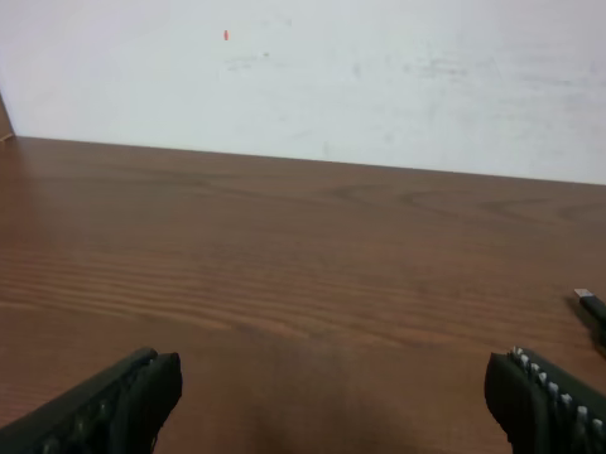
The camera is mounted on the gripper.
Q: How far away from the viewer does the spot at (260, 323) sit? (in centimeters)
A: 33.5 cm
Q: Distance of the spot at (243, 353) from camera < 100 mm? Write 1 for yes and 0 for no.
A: 0
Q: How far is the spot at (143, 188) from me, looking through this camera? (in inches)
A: 21.0 in
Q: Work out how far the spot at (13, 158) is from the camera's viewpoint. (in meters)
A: 0.604 m
